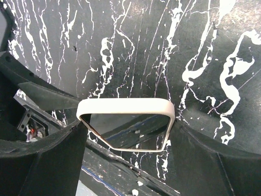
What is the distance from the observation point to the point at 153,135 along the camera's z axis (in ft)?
0.517

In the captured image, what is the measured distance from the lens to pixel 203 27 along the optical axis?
0.541 feet

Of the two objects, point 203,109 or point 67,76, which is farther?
point 67,76

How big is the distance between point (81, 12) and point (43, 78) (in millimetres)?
189

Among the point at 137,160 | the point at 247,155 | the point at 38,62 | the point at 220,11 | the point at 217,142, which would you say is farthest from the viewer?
the point at 38,62

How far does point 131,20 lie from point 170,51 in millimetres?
67

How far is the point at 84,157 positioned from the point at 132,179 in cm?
13.2

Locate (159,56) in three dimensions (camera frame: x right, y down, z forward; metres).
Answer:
(0.036, -0.054, 0.200)

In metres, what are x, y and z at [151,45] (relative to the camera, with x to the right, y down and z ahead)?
(0.026, -0.068, 0.201)

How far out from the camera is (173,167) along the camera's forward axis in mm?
237

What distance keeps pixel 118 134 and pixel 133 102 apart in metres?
0.048

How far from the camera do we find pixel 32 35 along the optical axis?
0.333 meters

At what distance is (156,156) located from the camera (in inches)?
9.78

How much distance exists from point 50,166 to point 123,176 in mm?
267

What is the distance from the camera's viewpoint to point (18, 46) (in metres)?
0.379

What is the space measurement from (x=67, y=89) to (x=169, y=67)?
21.8 cm

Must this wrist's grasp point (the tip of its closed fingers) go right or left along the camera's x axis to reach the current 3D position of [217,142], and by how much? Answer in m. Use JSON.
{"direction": "right", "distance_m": 0.050}

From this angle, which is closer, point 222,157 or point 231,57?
point 222,157

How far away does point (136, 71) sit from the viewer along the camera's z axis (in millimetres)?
224

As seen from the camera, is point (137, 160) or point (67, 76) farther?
point (67, 76)

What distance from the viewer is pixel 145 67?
21.4cm

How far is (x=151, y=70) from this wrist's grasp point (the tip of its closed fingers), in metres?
0.090

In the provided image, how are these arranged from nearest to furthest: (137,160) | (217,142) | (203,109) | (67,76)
1. (217,142)
2. (203,109)
3. (137,160)
4. (67,76)

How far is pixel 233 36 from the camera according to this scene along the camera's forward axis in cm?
15.4

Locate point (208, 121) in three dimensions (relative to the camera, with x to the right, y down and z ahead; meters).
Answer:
(0.093, 0.026, 0.190)

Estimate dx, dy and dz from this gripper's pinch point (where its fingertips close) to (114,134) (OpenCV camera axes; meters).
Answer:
(-0.015, 0.014, 0.008)

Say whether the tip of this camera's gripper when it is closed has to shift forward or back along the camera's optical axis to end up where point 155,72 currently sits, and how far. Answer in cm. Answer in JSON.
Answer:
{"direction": "forward", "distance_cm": 6.0}
